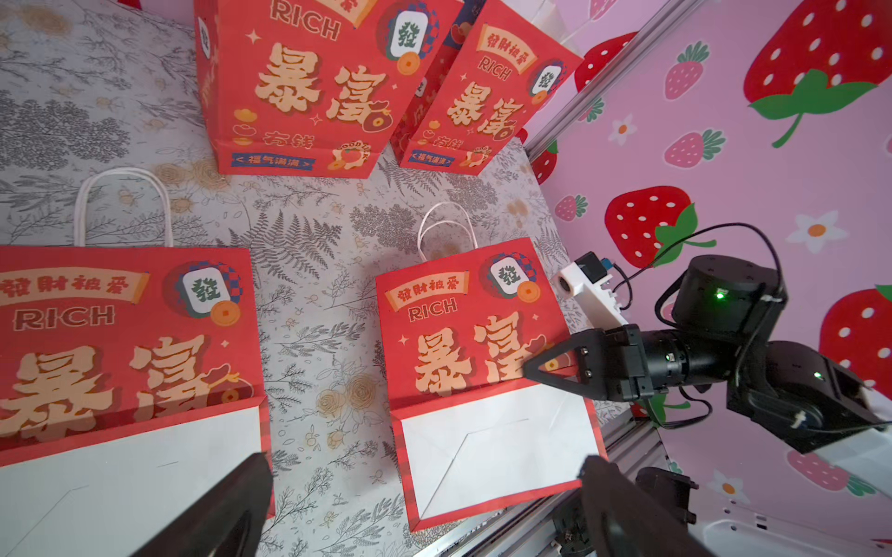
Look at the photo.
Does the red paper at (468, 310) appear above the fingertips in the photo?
Yes.
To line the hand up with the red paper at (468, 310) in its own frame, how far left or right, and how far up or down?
Move the gripper 0.036 m right and 0.084 m down.
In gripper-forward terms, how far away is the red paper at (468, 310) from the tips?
Approx. 0.230 m.
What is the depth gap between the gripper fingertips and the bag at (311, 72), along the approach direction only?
0.311 m.
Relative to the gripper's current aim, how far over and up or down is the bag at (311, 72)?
Translate 0.125 m left and 0.129 m up.
